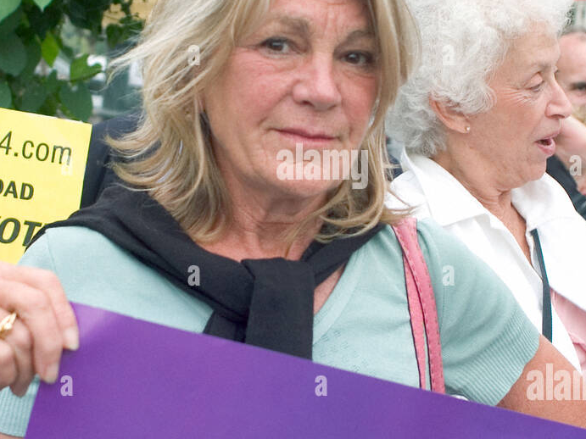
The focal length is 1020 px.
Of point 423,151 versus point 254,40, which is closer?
point 254,40

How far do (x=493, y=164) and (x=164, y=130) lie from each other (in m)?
1.04

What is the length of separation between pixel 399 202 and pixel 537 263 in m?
0.64

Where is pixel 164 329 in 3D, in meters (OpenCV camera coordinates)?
(-0.18, 0.16, 1.46)

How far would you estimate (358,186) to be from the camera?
182 centimetres

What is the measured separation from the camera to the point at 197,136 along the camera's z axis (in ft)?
5.66

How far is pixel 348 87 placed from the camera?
1.68 metres

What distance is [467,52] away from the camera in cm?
241

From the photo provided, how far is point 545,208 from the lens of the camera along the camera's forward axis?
2594mm

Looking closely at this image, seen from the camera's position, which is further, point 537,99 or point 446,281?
point 537,99

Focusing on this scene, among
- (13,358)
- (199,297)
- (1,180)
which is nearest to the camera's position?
(13,358)

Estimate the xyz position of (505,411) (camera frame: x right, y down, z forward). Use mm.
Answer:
(335, 302, 1608)

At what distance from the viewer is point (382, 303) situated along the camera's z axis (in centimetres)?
165

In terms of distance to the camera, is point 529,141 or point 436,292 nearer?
point 436,292

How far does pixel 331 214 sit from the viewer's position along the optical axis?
1776mm

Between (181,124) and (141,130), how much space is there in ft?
0.49

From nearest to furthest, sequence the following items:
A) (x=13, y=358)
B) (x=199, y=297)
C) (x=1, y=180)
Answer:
(x=13, y=358) → (x=199, y=297) → (x=1, y=180)

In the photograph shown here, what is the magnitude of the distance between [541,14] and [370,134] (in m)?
0.83

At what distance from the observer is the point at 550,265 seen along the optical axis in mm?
2463

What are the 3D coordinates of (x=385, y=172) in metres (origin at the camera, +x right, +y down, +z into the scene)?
(0.18, -0.09, 1.96)

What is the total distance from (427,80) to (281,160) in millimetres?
944

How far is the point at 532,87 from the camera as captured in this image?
2476mm

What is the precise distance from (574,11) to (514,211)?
34.7 inches
